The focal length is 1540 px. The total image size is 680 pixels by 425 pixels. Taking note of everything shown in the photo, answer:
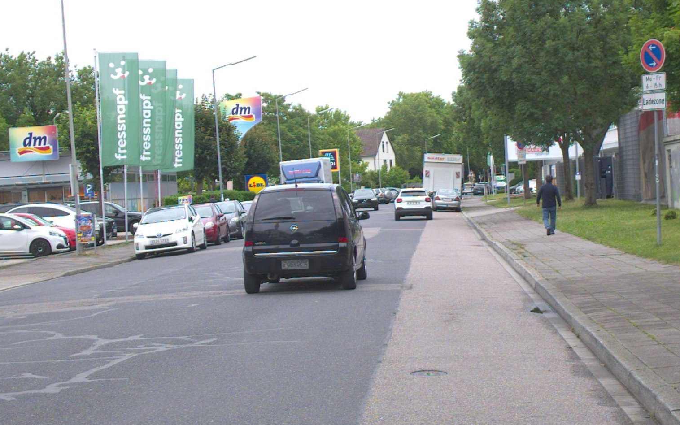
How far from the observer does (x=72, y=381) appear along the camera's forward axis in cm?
1253

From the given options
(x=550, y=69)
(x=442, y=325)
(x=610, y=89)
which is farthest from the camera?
(x=610, y=89)

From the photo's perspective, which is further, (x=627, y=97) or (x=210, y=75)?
(x=210, y=75)

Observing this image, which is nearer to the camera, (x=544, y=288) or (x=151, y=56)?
(x=544, y=288)

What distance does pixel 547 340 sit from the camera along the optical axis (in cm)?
1532

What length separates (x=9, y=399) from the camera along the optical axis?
11591mm

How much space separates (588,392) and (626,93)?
5555cm

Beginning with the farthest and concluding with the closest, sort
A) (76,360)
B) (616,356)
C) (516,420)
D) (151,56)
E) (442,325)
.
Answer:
(151,56) → (442,325) → (76,360) → (616,356) → (516,420)

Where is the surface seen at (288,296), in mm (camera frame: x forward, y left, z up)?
(21819, 732, -1185)

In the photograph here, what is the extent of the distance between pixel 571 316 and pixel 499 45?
142 ft

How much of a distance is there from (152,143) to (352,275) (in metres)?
32.8

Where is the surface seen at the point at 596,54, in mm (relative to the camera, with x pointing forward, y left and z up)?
(57848, -9683, 5916)

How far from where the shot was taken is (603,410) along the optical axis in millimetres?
10618

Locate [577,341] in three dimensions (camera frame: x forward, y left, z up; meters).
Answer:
(15.26, -2.36, -1.27)

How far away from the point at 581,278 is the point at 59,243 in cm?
2918

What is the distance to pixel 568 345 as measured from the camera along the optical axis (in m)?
14.9

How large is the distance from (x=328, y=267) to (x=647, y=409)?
11.7 metres

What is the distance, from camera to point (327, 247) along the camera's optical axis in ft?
72.2

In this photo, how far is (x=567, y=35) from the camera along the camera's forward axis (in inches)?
2316

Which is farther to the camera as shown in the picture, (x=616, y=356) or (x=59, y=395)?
(x=616, y=356)

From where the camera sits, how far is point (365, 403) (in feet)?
35.5

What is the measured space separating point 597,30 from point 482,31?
6267 millimetres

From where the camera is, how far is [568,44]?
58.0 meters
